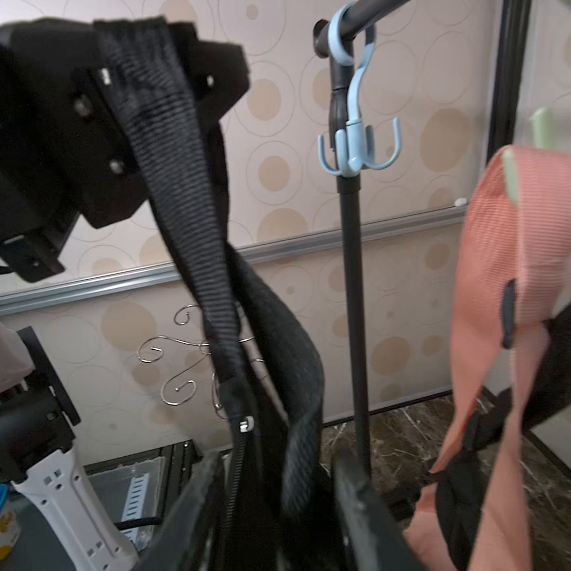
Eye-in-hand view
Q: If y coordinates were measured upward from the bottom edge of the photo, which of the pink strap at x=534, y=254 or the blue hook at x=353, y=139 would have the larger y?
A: the blue hook
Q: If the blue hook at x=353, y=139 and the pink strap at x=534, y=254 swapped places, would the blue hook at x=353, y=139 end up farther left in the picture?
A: no
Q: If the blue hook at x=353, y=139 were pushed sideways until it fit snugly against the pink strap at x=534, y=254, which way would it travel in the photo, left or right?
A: right
